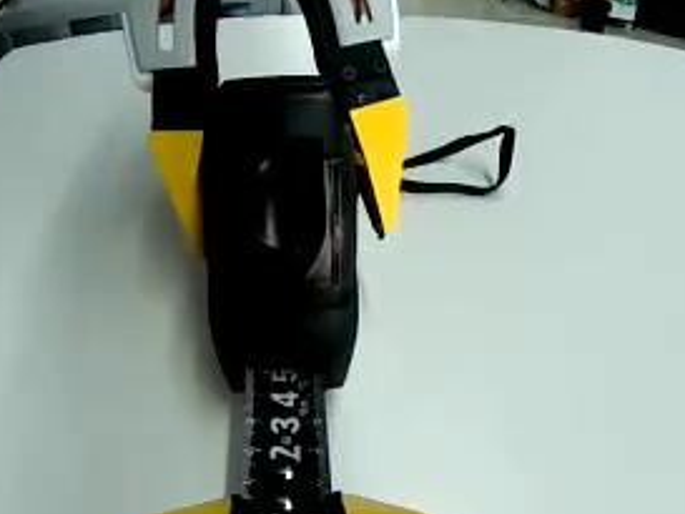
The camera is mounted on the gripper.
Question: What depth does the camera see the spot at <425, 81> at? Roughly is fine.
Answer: Roughly 41 centimetres.

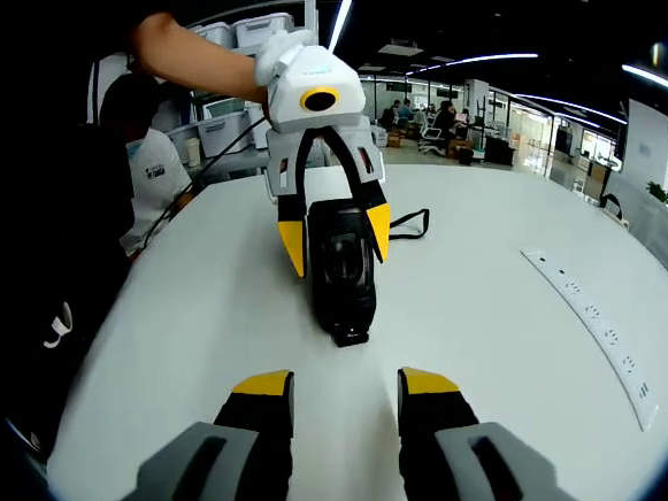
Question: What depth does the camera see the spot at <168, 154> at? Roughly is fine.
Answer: Roughly 73 centimetres.

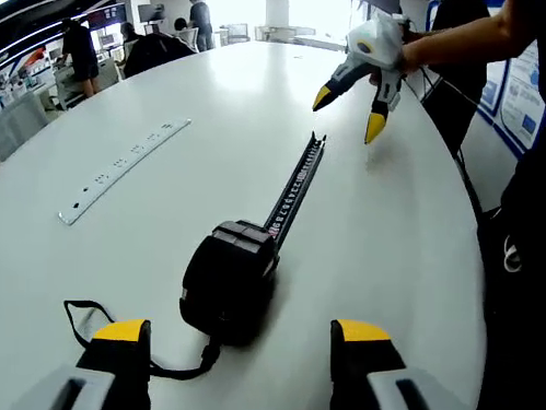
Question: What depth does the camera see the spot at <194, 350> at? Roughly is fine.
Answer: Roughly 15 centimetres.

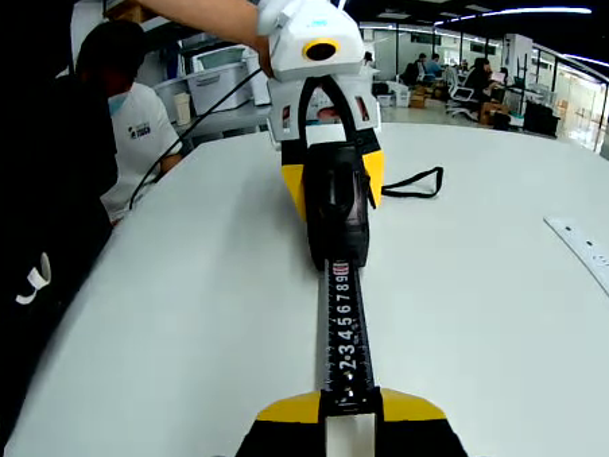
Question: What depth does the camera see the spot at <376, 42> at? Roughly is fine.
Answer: Roughly 501 centimetres.

